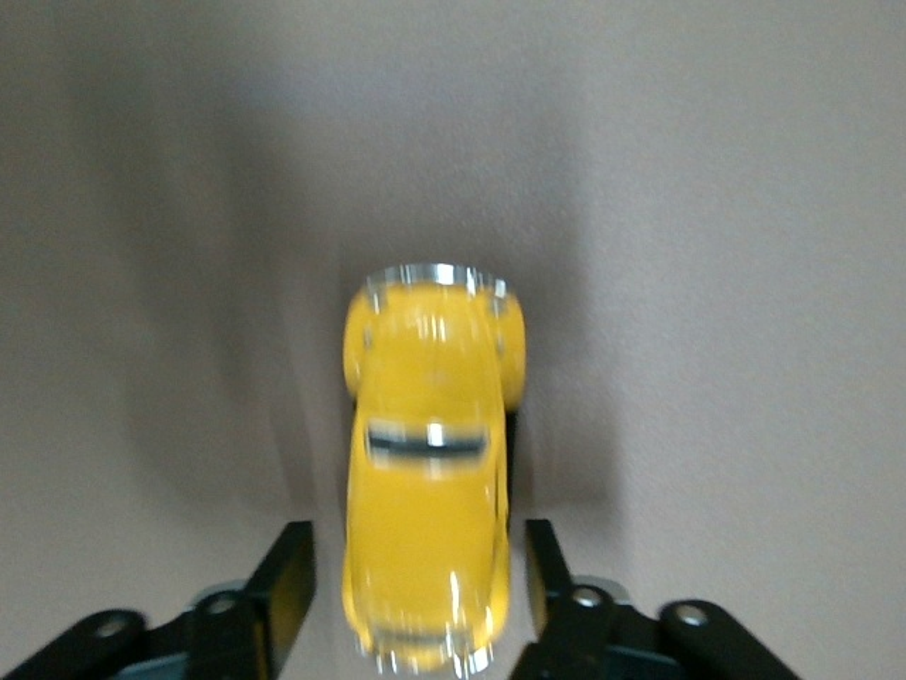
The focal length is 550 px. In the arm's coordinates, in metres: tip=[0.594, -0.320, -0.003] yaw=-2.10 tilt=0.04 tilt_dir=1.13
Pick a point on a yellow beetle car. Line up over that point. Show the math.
Yellow beetle car: pixel (435, 332)
Going straight down, the gripper lands at: (420, 541)
Offset right in the image ≈ 0.007 m
Offset up in the image ≈ 0.065 m
Image right, in the arm's axes = (cos(yaw), sin(yaw)) = (cos(-2.10), sin(-2.10)) = (-0.505, -0.863)
Image up, in the arm's axes = (-sin(yaw), cos(yaw)) = (0.863, -0.505)
Move = offset right × image right + offset up × image up = 0.007 × (-0.505, -0.863) + 0.065 × (0.863, -0.505) = (0.053, -0.039) m
New position = tip + move = (0.594, -0.320) + (0.053, -0.039) = (0.647, -0.359) m
Distance to move = √(0.053² + (-0.039)²) = 0.066 m
Lined up already (within 0.02 m)? 0.066 ≥ 0.02, so no
